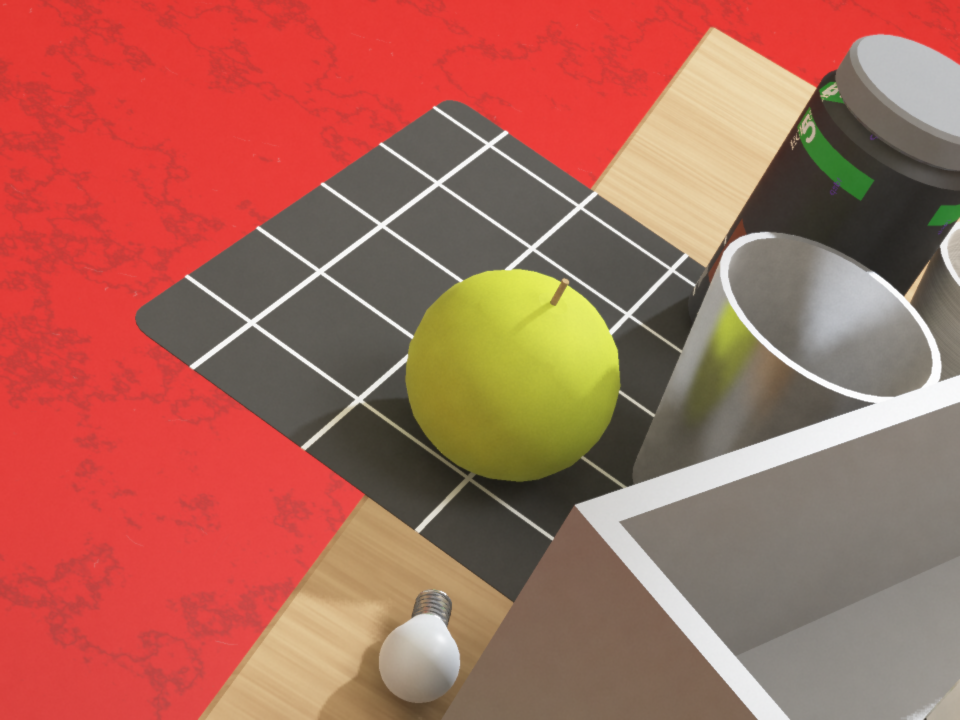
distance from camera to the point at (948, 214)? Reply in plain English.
Depth: 76.1 centimetres.
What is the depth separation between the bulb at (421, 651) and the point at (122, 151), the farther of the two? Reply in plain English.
The point at (122, 151) is farther by 138.1 centimetres.
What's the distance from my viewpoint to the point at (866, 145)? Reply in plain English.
Looks like 74.6 centimetres.
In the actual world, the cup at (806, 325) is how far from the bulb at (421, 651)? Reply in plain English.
Just about 21.7 centimetres.
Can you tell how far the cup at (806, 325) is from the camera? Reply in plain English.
Its depth is about 74.0 centimetres.
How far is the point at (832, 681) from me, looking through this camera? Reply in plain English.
About 70.0 centimetres.
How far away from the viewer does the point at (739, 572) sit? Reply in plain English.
That's 62.5 centimetres.
